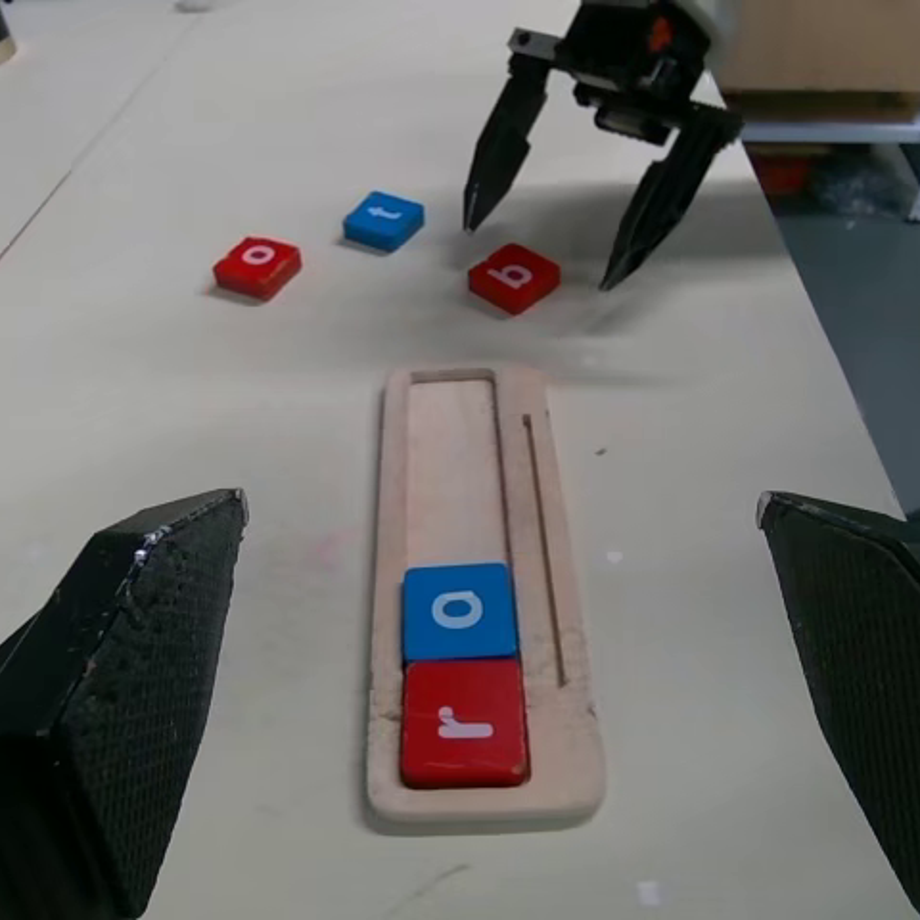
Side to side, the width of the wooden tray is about 2.4 inches.
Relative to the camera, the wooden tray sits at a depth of 10.0 inches.
